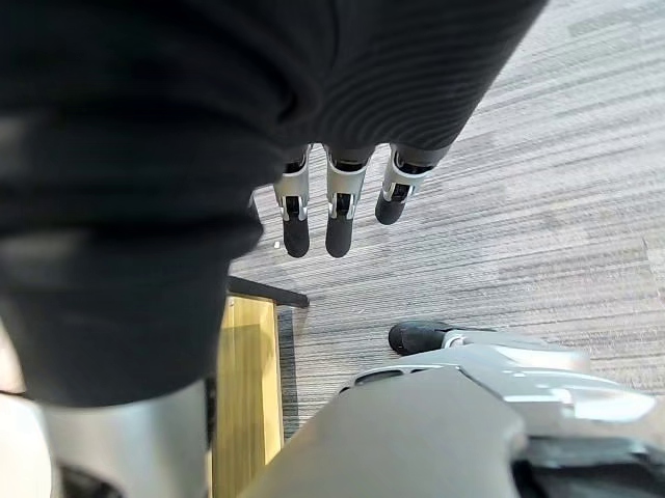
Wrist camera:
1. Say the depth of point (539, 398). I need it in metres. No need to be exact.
0.08 metres from the camera.
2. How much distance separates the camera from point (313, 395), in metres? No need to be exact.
Around 0.59 metres.
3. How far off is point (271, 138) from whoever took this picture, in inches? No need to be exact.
Somewhere near 2 inches.
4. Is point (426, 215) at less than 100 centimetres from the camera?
Yes.
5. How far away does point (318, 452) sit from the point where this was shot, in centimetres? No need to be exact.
The depth is 6 centimetres.
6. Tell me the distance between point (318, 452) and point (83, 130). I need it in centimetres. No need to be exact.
Approximately 6 centimetres.
